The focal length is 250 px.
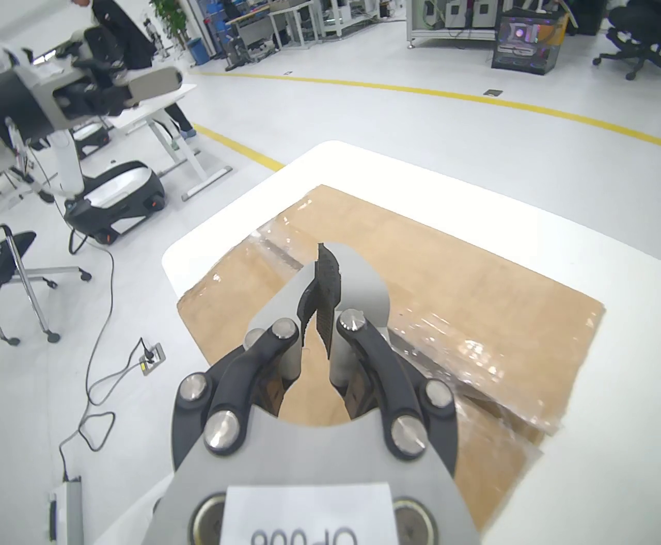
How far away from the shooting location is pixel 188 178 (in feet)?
7.00

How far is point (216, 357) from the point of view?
224mm

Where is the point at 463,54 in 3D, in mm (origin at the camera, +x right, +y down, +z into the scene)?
(1466, -2204, 2391)

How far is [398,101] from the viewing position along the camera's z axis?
2.08 m

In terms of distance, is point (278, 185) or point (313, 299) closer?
point (313, 299)

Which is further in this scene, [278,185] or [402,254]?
[278,185]

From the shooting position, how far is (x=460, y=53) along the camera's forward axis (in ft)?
7.95

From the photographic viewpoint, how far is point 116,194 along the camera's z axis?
161.0 cm

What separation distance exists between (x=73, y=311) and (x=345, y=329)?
6.971 ft

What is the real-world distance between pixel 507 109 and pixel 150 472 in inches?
111.75

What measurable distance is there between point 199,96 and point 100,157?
5.571ft

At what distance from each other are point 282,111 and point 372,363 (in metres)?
3.01

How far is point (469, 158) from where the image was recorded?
1457 mm

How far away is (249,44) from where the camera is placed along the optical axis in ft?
13.70

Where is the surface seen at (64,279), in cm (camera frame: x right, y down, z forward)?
(-186.1, 9.2, 170.4)

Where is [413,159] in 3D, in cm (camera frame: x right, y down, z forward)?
(58.6, -68.5, 157.1)

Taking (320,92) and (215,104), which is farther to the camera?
(215,104)

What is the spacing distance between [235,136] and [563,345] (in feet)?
9.42

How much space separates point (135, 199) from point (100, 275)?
22.25 inches

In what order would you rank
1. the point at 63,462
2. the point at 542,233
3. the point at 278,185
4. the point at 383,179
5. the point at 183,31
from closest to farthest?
1. the point at 542,233
2. the point at 383,179
3. the point at 278,185
4. the point at 63,462
5. the point at 183,31

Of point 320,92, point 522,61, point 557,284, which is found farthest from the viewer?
point 320,92

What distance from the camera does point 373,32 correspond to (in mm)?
3643

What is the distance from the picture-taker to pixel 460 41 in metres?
2.63
